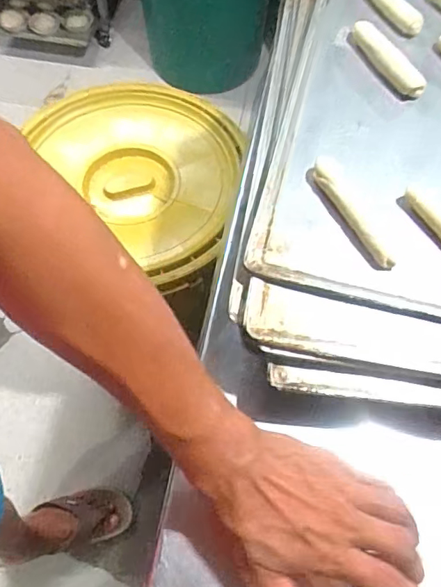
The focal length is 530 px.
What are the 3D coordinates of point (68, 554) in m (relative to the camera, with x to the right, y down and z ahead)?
(-0.313, 0.539, 1.108)

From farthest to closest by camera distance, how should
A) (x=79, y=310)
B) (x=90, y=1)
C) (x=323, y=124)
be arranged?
1. (x=90, y=1)
2. (x=323, y=124)
3. (x=79, y=310)

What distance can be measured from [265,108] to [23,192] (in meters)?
0.350

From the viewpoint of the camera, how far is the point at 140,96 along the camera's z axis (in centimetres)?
99.6

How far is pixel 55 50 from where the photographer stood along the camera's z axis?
1.746 metres

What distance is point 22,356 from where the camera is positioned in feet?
4.246

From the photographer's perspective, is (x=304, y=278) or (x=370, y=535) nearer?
(x=370, y=535)

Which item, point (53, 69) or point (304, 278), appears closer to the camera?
point (304, 278)

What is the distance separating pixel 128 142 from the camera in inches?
38.16

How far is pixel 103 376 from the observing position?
0.309m

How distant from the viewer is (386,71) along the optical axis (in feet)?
1.699

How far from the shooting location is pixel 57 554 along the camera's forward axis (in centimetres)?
110.3

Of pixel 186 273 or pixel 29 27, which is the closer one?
pixel 186 273

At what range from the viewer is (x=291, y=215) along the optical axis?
44.7 cm

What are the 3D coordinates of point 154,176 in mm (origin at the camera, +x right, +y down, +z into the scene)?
(-119, -213, 954)

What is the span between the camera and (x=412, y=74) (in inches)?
19.89

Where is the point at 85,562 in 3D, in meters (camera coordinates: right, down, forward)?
(-0.278, 0.553, 1.105)

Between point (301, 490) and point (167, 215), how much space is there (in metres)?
0.625

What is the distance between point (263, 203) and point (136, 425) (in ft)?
2.950

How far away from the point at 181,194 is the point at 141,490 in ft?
2.189

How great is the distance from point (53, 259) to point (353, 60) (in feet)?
1.380

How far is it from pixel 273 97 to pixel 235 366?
28.3 cm

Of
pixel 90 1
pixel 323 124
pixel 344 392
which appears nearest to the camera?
pixel 344 392
